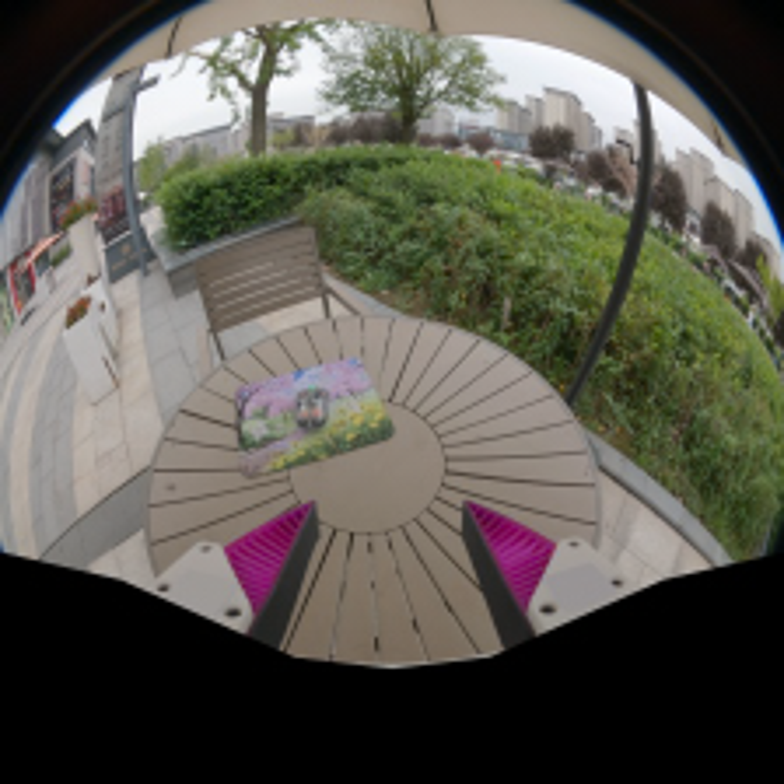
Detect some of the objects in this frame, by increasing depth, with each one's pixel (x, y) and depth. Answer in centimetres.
1. colorful floral placemat: [313, 414]; 53.8 cm
2. brown slatted chair: [246, 278]; 100.6 cm
3. green hedge: [236, 194]; 252.1 cm

